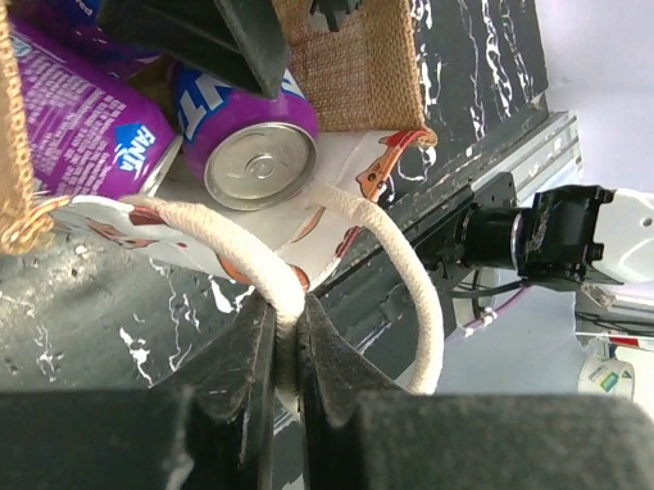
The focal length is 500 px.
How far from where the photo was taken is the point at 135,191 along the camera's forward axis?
19.0cm

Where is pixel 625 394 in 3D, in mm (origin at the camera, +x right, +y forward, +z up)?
(447, 781, -224)

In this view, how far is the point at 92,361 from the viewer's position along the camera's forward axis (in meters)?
0.276

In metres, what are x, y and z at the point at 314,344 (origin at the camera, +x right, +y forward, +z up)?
(-0.003, 0.100, -0.020)

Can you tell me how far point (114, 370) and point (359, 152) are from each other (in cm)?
18.8

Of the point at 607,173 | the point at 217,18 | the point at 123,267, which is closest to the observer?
the point at 217,18

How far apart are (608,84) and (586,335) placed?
36.2 centimetres

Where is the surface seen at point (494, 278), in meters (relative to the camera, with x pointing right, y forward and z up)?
(0.183, 0.564, -0.037)

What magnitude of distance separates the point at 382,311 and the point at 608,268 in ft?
0.594

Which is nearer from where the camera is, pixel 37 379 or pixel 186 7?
pixel 186 7

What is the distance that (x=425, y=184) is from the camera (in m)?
0.482

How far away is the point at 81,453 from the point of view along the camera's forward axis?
0.101ft

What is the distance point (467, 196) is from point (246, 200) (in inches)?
14.05

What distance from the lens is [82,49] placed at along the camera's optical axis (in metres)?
0.201

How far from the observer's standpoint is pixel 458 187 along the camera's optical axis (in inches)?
20.59

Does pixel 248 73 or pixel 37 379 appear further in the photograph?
pixel 37 379

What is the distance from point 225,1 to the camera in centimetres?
12.8

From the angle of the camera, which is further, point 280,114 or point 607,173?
point 607,173

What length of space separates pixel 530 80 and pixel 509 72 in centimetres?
5.2

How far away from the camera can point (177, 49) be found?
0.577 ft

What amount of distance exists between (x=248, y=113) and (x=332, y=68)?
6.4 cm

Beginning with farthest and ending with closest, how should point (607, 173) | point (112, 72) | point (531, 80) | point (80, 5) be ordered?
point (607, 173) → point (531, 80) → point (112, 72) → point (80, 5)

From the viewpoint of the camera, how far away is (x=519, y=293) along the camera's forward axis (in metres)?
0.611
